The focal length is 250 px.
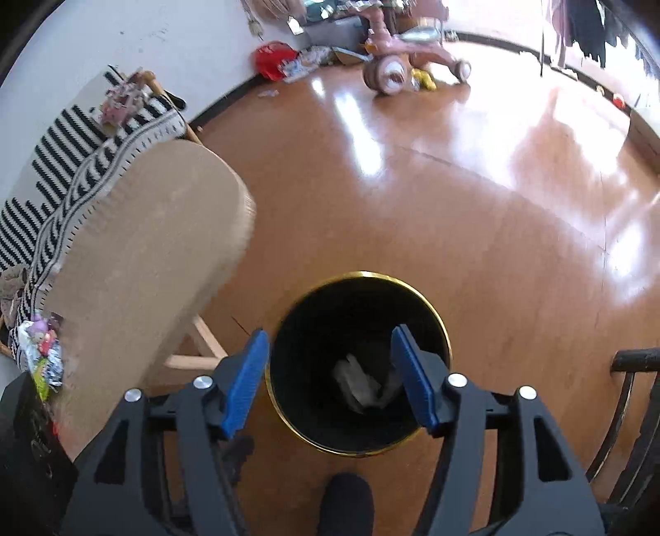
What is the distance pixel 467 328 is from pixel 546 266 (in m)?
0.309

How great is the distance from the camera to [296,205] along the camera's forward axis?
0.821m

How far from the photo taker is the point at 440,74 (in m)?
1.099

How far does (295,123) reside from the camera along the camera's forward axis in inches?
43.81

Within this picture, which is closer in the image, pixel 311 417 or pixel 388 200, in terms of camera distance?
pixel 311 417

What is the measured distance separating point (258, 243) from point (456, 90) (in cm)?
128.2

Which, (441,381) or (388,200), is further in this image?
(388,200)

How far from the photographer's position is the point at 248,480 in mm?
455

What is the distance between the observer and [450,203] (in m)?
0.672

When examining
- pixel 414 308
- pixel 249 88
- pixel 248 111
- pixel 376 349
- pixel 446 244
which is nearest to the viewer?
pixel 414 308

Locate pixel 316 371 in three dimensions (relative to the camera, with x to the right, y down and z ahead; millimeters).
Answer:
(-28, 193, 455)

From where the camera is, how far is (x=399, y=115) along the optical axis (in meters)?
0.944

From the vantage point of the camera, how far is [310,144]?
97.9cm

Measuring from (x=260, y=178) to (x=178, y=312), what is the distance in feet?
2.965

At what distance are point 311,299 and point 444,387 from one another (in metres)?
0.312

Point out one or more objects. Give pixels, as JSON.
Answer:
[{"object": "striped sofa", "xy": [62, 164]}, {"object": "dark chair", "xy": [645, 430]}]

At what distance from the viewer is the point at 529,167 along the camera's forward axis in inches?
25.78

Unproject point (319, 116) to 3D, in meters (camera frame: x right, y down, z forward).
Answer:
(-0.058, -0.769, 1.090)
